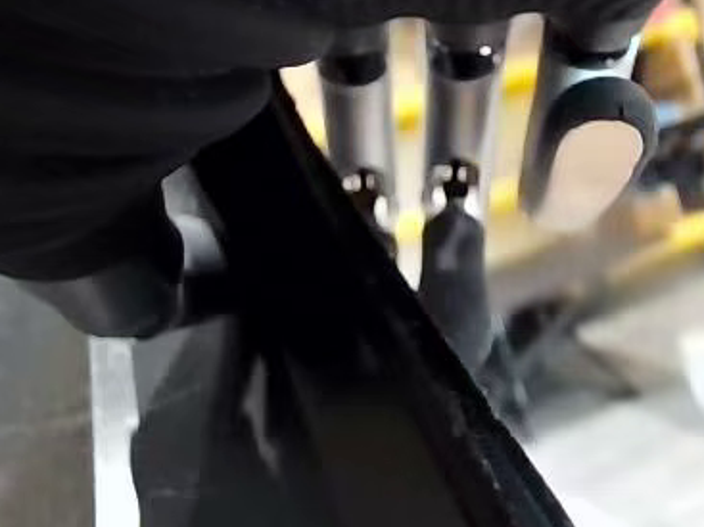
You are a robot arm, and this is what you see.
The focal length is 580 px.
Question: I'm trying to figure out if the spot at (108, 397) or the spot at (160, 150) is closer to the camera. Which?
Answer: the spot at (160, 150)

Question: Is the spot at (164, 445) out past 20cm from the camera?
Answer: no

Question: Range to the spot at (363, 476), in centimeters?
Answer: ~7.3cm

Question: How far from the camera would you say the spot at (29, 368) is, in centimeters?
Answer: ~13.4cm

